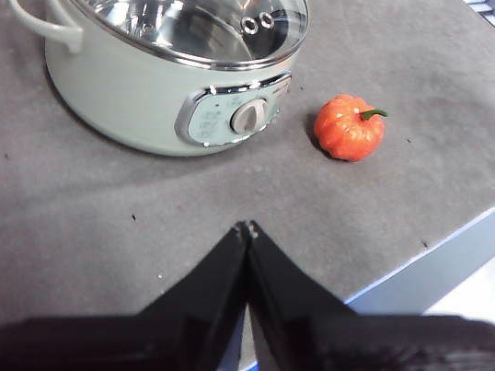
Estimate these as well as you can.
Q: How far ahead of your fingertips is the orange pumpkin, counting only the way the gripper faces, in millimeters? Reply in plain English.
A: Along the tool axis, the orange pumpkin sits beyond the tool tip by 338 mm.
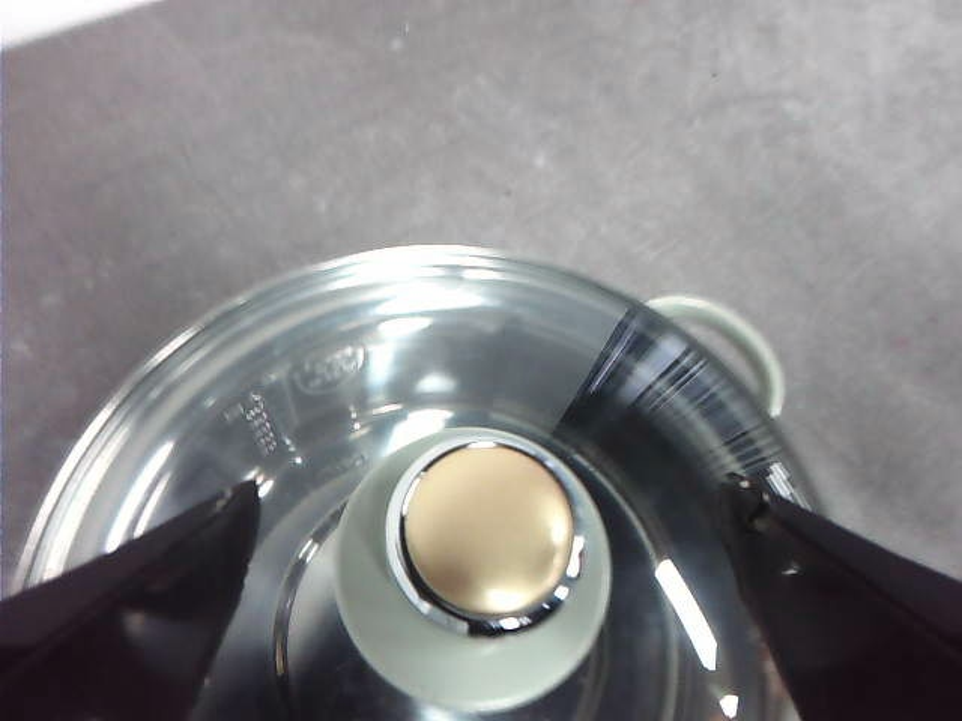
Q: How far ahead of your fingertips is the lid at pixel (562, 491), counting only the way the gripper faces, in millimeters? Reply in plain English.
A: Along the tool axis, the lid at pixel (562, 491) sits beyond the tool tip by 29 mm.
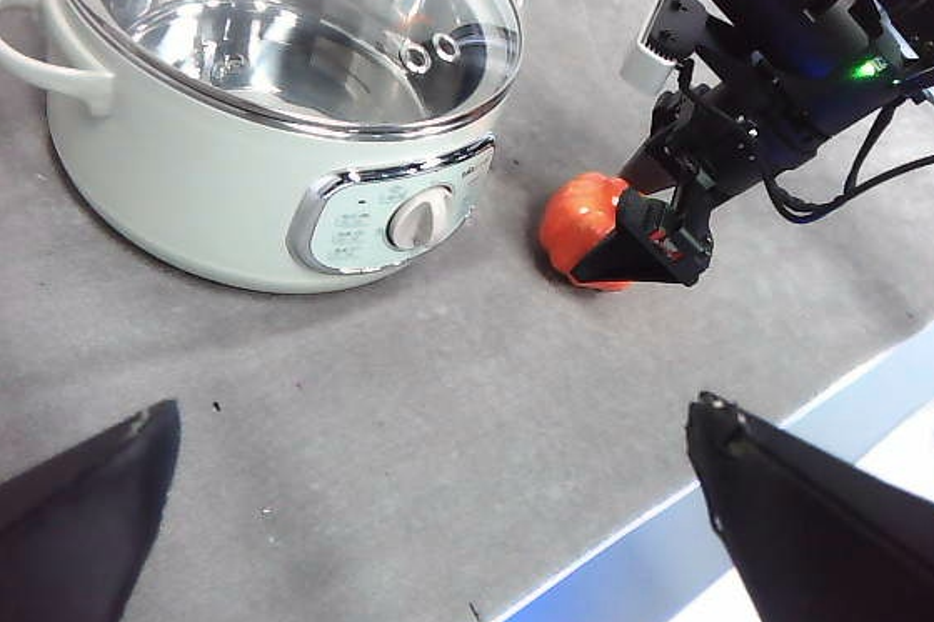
Q: How far ahead of your fingertips is the pot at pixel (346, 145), counting only the way the gripper faces, in millimeters? Reply in plain English.
A: Along the tool axis, the pot sits beyond the tool tip by 217 mm.
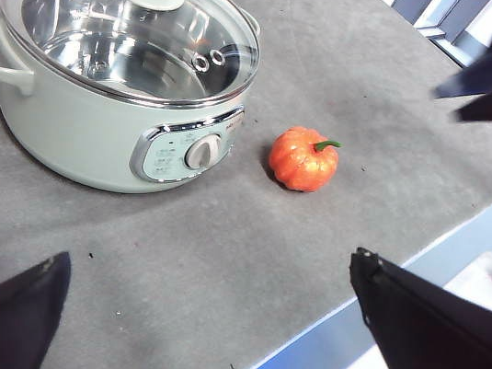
Q: How far ahead of your fingertips is the orange pumpkin, counting only the way the gripper faces, in millimeters? Reply in plain English.
A: Along the tool axis, the orange pumpkin sits beyond the tool tip by 345 mm.
